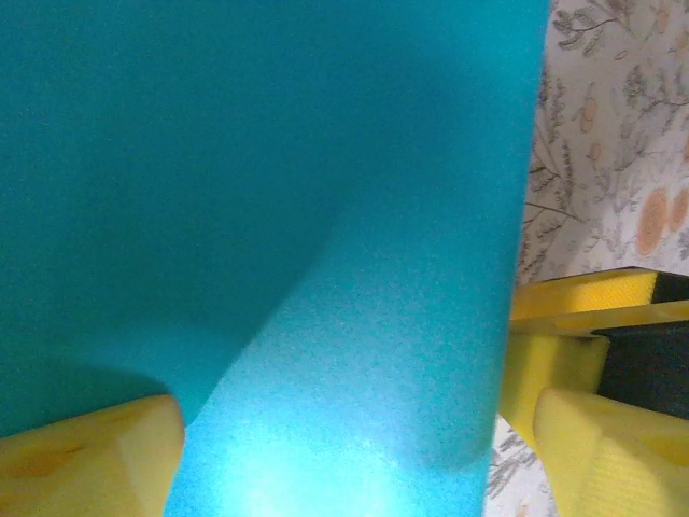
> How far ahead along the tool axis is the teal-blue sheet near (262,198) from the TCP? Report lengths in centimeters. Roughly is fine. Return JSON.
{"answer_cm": 2}
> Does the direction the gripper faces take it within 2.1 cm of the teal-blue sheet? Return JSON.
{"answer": false}
